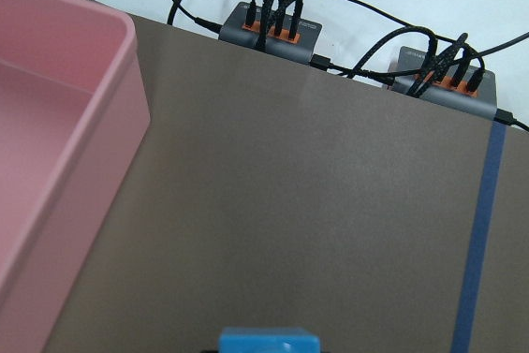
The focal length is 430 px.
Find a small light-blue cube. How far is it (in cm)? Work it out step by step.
Pixel: (244, 346)
Endpoints: (219, 347), (319, 347)
Size in pixels = 319 − 219 = 100 px
Real size ≈ 3.1 cm
Depth = focal length × real size ÷ size in pixels = 430 × 3.1 ÷ 100 = 13.3 cm
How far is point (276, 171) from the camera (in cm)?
30.0
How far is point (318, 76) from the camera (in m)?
0.328
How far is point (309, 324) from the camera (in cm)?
26.2
